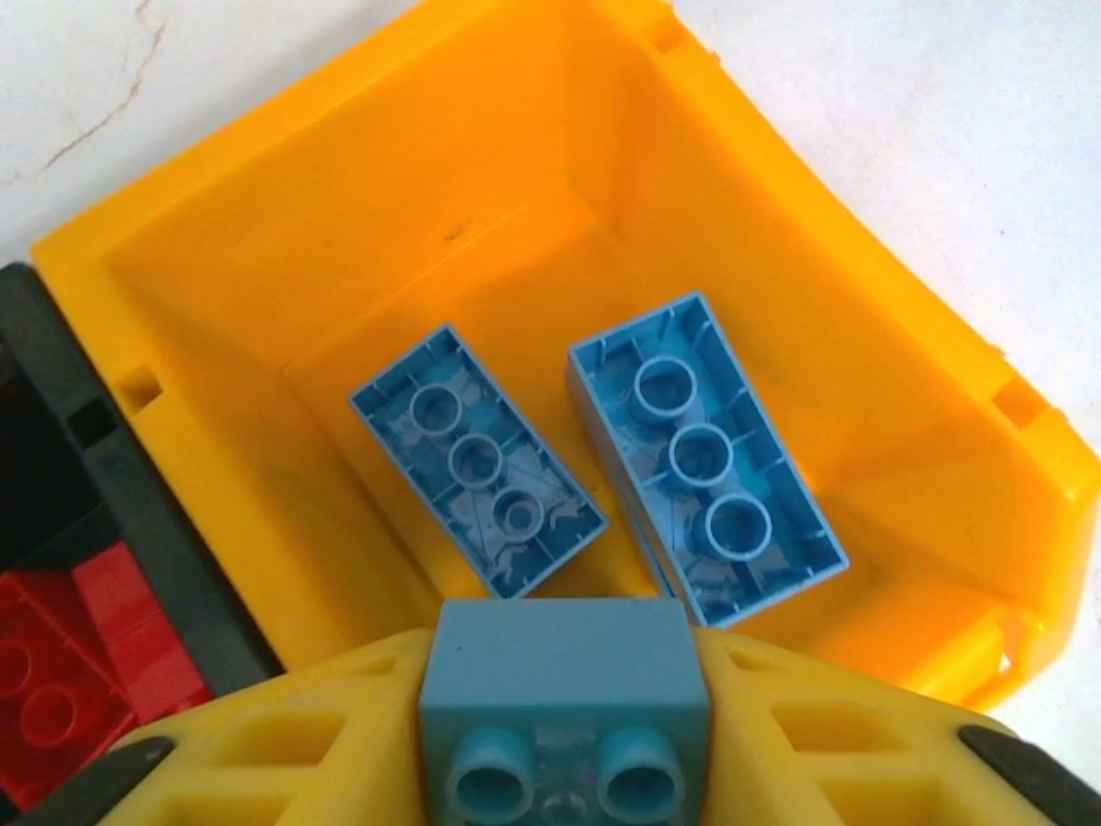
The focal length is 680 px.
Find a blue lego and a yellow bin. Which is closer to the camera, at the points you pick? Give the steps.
Blue lego: pixel (506, 499), depth ≈ 15.7 cm
Yellow bin: pixel (522, 172), depth ≈ 18.0 cm
Comparison: 15.7 < 18.0
Closer to the camera: blue lego
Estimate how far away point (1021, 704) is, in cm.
17.0
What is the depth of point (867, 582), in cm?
17.3
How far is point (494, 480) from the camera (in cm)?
15.3
